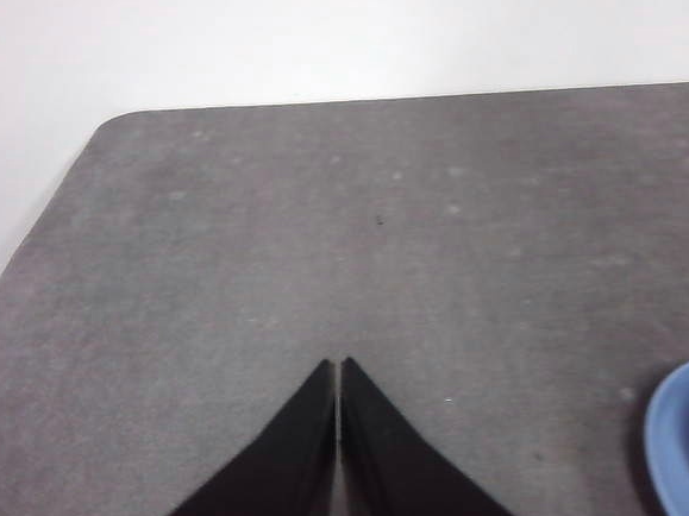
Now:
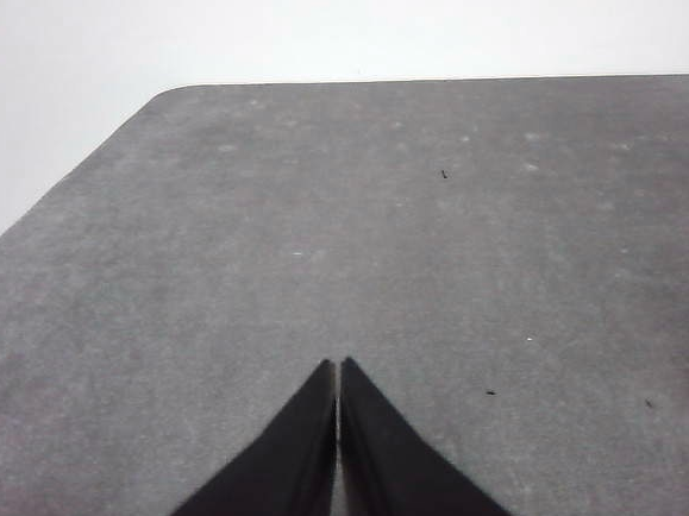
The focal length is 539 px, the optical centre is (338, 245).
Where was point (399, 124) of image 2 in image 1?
[337, 159]
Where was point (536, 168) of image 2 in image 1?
[458, 210]
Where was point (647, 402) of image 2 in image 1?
[536, 455]
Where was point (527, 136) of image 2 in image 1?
[451, 171]
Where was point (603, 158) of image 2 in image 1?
[516, 196]
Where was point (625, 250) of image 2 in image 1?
[527, 301]
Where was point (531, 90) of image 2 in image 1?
[456, 113]
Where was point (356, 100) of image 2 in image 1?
[296, 128]
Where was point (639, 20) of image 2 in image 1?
[552, 41]
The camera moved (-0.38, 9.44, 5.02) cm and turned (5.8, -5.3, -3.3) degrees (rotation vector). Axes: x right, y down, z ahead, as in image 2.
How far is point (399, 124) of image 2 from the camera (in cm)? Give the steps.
Same point in image 1: (337, 159)
Lens distortion: small
With the camera's turn undone = (337, 159) rotated by (-5.8, 5.3, 3.3) degrees = (390, 216)
Parallax in y = 216 - 124 = 92 px
Pixels from centre = 216 - 245 = -29 px
Depth = (focal length × move down - pixels from centre × move ahead) / parallax = (539 × 9.44 - (-29) × 5.02) / 92 = (5088.16 - (-145.58)) / 92 = 5233.74 / 92 = 56.9 cm
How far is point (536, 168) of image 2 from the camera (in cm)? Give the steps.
Same point in image 1: (458, 210)
Lens distortion: small
With the camera's turn undone = (458, 210) rotated by (-5.8, 5.3, 3.3) degrees = (512, 273)
Parallax in y = 273 - 168 = 105 px
Pixels from centre = 273 - 245 = 28 px
Depth = (focal length × move down - pixels from centre × move ahead) / parallax = (539 × 9.44 - 28 × 5.02) / 105 = (5088.16 - 140.56) / 105 = 4947.6 / 105 = 47.1 cm
